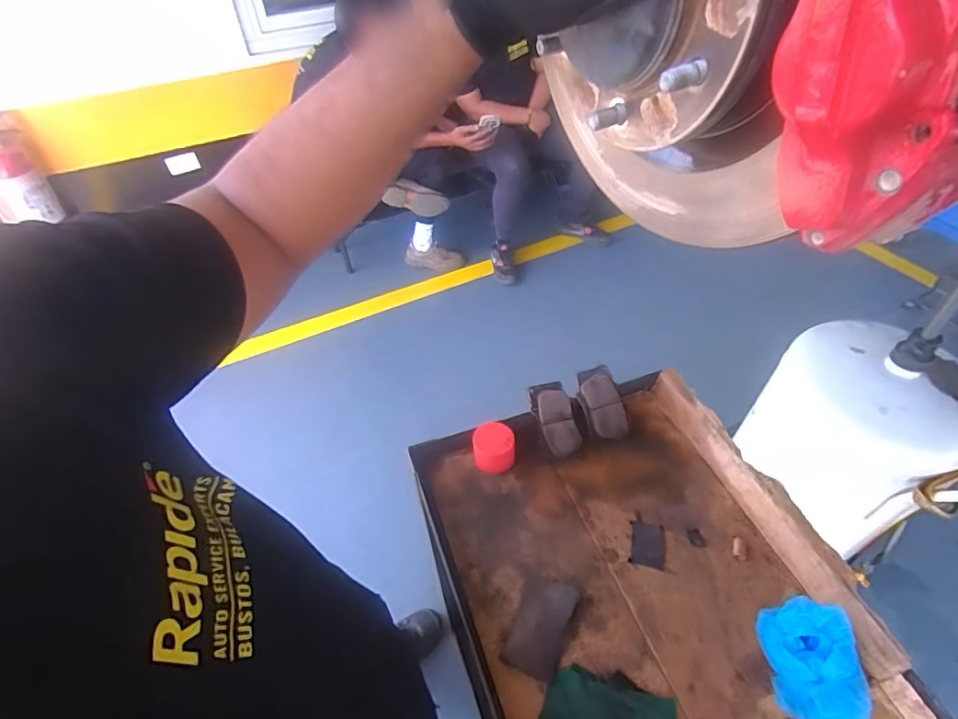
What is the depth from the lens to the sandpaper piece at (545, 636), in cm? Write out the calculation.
Edges: (558, 580), (524, 674)
Real span parallel to the image plane ≈ 12.5 cm
Span in pixels = √((558 - 524)² + (674 - 580)²) = 100 px
Focal length ≈ 520 px
Distance = focal length · real span / span in pixels = 520 · 12.5 / 100 = 65.0 cm
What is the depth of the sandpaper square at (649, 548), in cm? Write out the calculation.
Edges: (647, 522), (647, 567)
Real span parallel to the image plane ≈ 6.2 cm
Span in pixels = 567 - 522 = 45 px
Distance = focal length · real span / span in pixels = 520 · 6.2 / 45 = 71.6 cm
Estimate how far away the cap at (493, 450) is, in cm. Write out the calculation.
Edges: (493, 421), (493, 474)
Real span parallel to the image plane ≈ 8.4 cm
Span in pixels = 474 - 421 = 53 px
Distance = focal length · real span / span in pixels = 520 · 8.4 / 53 = 82.4 cm
